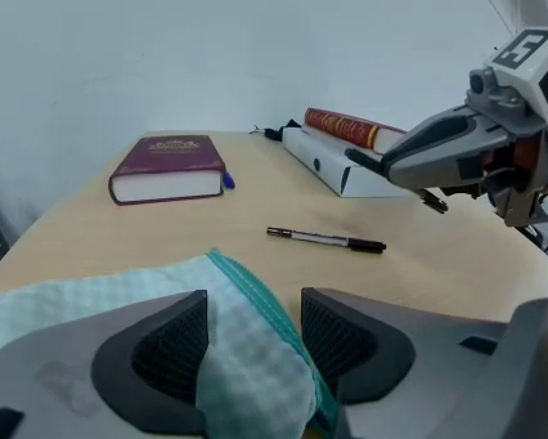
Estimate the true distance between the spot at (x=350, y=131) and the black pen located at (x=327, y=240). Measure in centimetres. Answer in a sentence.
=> I get 24.2 centimeters.
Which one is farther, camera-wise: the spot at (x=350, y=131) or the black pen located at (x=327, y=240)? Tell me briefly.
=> Looks like the spot at (x=350, y=131).
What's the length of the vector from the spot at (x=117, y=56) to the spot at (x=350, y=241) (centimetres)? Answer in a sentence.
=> I get 85.3 centimeters.
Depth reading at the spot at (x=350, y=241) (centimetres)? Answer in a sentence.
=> It's 22.1 centimeters away.
